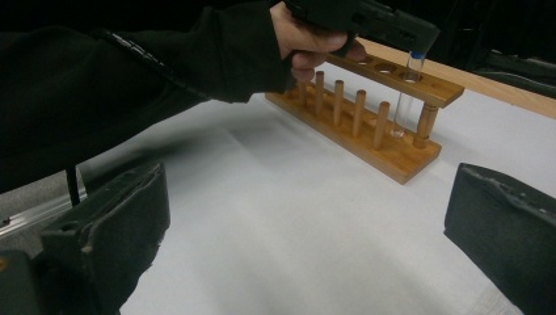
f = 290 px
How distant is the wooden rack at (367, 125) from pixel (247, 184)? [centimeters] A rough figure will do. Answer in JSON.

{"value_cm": 16}

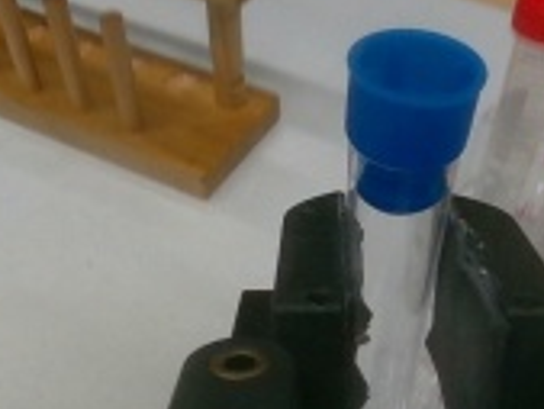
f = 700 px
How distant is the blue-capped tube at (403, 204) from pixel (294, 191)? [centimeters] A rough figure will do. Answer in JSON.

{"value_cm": 24}

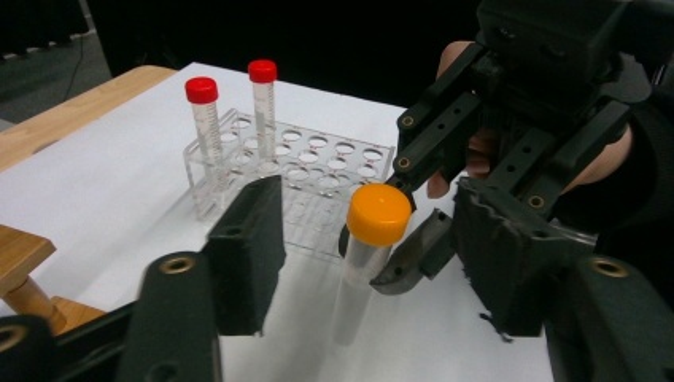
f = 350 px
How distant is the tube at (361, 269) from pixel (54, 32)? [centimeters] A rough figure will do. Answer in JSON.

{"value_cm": 258}

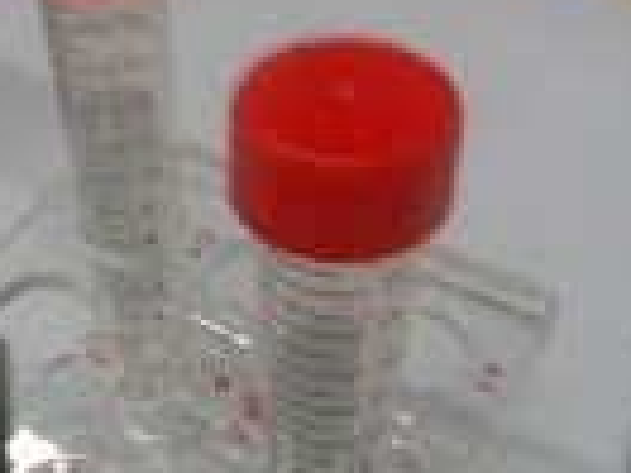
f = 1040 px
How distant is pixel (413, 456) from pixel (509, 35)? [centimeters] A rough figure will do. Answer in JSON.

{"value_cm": 16}

